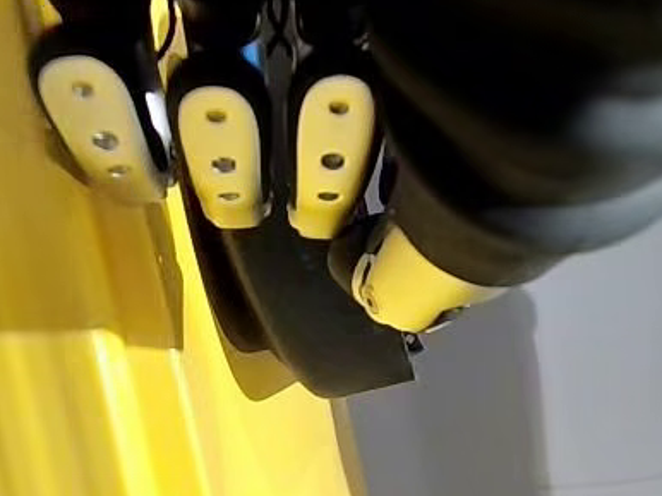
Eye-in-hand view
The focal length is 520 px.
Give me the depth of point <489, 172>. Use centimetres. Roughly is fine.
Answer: 6
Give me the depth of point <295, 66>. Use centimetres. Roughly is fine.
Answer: 8
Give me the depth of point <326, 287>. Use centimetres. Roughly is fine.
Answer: 16
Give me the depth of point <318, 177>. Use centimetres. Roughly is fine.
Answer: 9
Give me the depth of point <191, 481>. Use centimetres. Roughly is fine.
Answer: 10
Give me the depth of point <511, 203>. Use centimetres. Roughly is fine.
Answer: 7
